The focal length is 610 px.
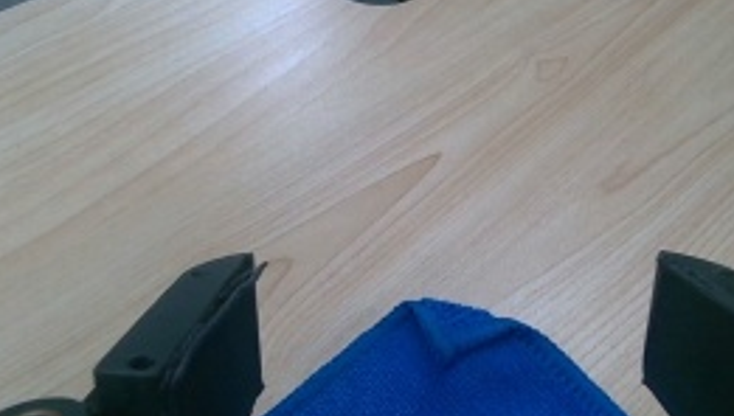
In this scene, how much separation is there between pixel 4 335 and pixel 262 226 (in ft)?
0.282

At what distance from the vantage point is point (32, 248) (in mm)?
206

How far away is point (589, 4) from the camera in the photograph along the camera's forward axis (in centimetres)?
29.8

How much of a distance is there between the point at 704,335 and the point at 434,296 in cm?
11.4

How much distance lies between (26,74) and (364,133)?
14.1cm

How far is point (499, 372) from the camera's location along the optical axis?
0.169 metres

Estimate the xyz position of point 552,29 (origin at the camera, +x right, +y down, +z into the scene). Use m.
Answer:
(0.086, -0.082, 0.285)

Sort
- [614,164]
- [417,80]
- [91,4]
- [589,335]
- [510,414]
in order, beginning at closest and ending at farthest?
1. [510,414]
2. [589,335]
3. [614,164]
4. [417,80]
5. [91,4]

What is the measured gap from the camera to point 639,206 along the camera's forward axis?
222mm

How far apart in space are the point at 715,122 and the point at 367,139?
14.5 cm

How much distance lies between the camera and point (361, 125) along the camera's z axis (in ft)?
0.803

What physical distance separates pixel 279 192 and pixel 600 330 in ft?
0.392

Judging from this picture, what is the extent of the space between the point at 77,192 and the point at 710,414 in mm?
208

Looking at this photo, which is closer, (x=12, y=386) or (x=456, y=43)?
(x=12, y=386)

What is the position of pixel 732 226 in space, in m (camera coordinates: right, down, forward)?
(0.134, 0.007, 0.218)

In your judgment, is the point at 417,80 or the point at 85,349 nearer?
the point at 85,349

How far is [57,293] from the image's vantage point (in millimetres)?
196

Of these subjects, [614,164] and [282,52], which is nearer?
[614,164]

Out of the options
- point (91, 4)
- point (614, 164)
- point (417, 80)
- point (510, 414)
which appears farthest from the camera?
point (91, 4)

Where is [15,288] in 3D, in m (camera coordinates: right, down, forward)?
(-0.112, 0.026, 0.197)

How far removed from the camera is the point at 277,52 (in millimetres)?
270

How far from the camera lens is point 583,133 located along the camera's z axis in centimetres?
24.5

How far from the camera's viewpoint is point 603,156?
238 mm
